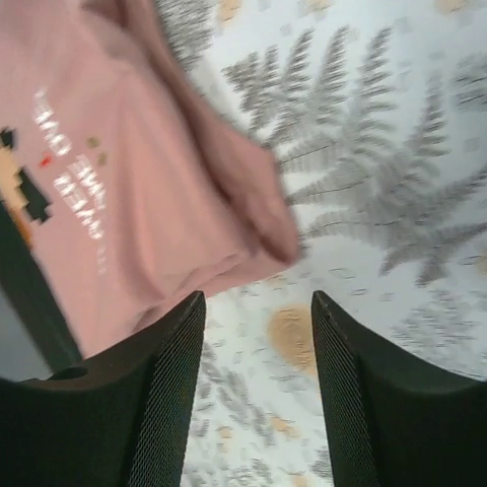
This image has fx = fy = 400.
Q: With the least rotation, the arm should get the flowery cover @ 421,122 off the edge of the image. Should the camera yaw right or left?
A: left
Q: A puck slides from the pink fabric @ 142,203 horizontally toward the right border of the image. Will it go over the image's central vertical line?
A: yes
